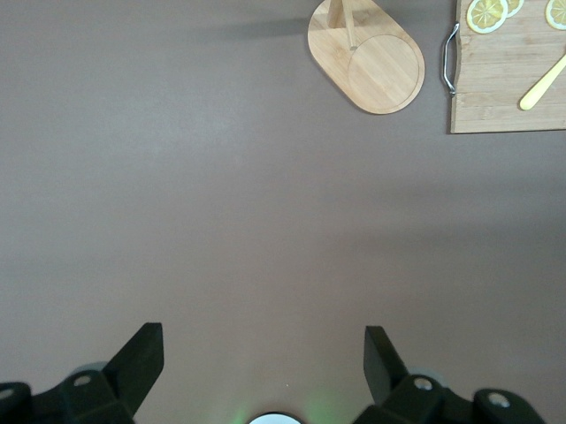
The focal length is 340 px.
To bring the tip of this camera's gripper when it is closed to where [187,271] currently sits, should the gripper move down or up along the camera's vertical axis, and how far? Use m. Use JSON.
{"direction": "down", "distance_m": 0.045}

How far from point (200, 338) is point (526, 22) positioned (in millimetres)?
796

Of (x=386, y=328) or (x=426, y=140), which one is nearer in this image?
(x=426, y=140)

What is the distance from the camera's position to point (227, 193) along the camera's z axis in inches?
24.59

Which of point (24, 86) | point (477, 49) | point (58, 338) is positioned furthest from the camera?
point (58, 338)

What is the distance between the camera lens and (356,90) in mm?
577

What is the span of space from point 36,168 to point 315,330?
0.605m

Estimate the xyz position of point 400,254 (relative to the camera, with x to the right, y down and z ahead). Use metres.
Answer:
(0.213, 0.073, 0.638)

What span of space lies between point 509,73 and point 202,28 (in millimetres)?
517

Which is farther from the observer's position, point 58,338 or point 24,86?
point 58,338

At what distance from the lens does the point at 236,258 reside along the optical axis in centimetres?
64.7

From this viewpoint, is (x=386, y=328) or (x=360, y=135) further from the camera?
(x=386, y=328)

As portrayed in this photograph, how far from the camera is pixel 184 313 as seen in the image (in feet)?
2.201

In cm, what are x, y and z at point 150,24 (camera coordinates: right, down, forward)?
(-22.9, -32.5, 57.6)

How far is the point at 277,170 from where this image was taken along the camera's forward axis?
61.5 centimetres

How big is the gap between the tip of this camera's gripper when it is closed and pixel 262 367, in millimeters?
579

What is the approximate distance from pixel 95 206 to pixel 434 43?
2.180 feet

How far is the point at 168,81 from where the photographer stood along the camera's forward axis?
592 millimetres

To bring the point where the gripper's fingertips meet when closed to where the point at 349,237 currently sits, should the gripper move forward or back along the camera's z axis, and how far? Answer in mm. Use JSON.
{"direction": "forward", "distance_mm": 469}

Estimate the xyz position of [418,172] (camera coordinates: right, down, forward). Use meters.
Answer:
(0.237, -0.077, 0.609)

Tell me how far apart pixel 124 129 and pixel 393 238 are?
0.527 m

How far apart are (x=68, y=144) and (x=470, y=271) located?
2.551ft

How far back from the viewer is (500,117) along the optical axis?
572mm

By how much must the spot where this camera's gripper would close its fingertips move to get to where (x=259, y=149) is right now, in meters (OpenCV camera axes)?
(-0.036, -0.180, 0.445)

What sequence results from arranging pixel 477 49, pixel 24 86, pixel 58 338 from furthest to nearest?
1. pixel 58 338
2. pixel 24 86
3. pixel 477 49

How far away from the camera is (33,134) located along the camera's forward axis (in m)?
0.614

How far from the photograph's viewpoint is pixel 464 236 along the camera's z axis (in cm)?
62.8
